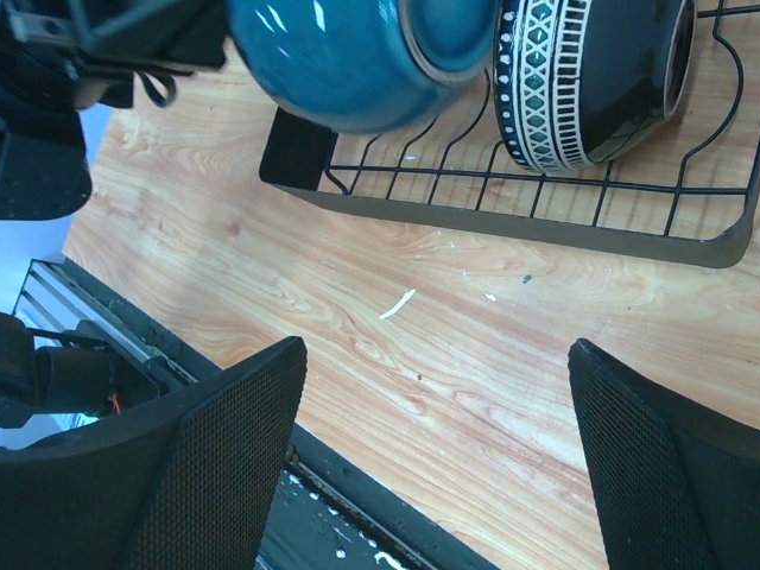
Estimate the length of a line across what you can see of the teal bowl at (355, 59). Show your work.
Real span ≈ 9.1 cm
Edge pixels: (247, 67), (482, 67)
Span in the image = 482 − 247 = 235 px
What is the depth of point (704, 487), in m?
0.069
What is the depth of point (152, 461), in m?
0.075
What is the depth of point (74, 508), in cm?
6.0
